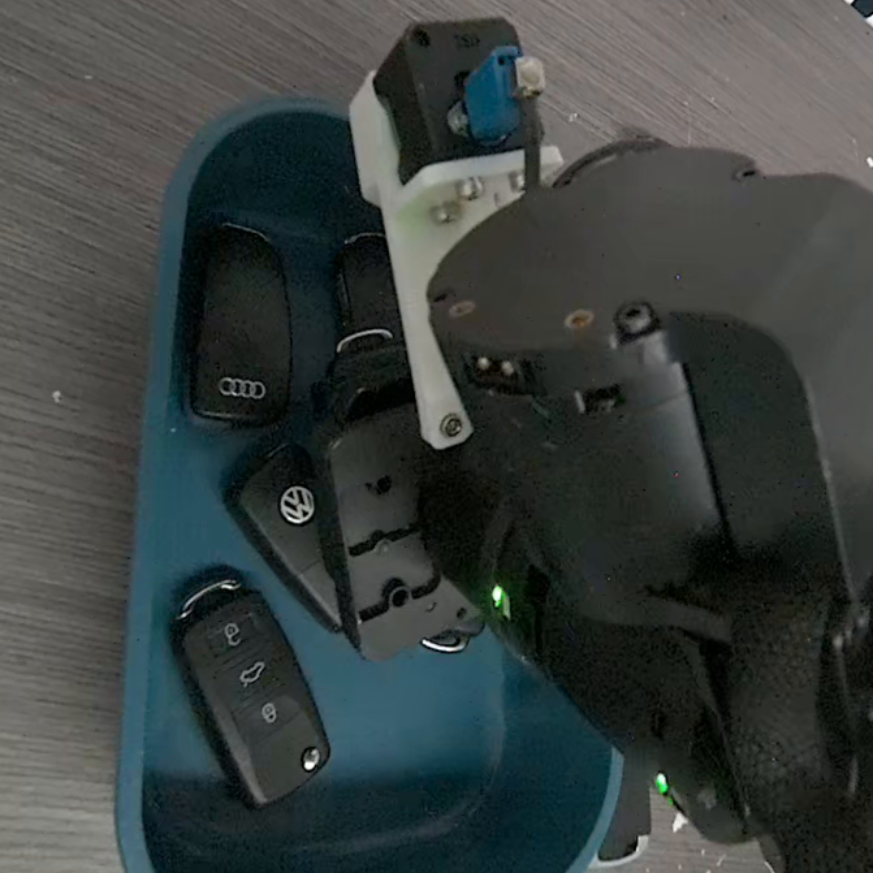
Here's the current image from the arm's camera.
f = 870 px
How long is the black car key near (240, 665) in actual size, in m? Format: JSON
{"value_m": 0.071}
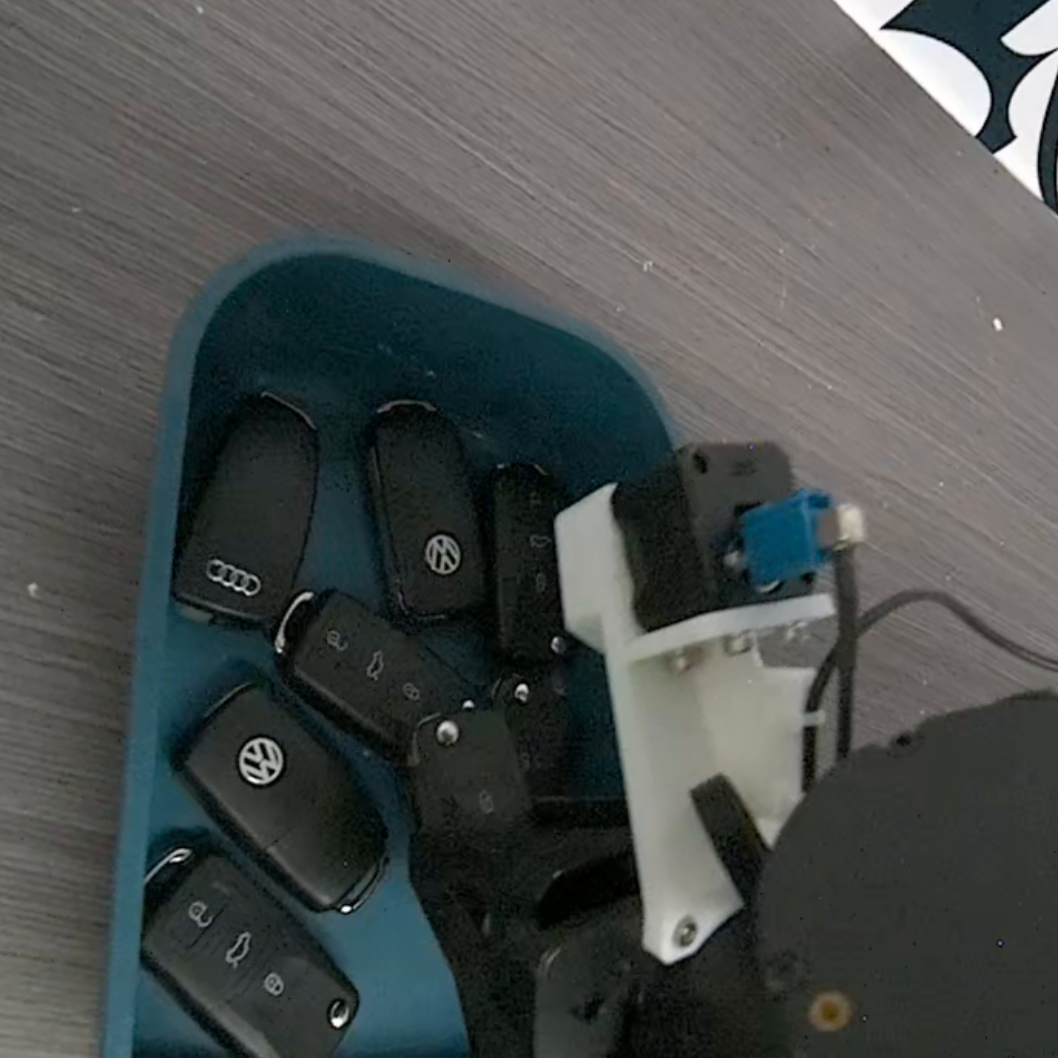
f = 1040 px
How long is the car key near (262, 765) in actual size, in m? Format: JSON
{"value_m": 0.066}
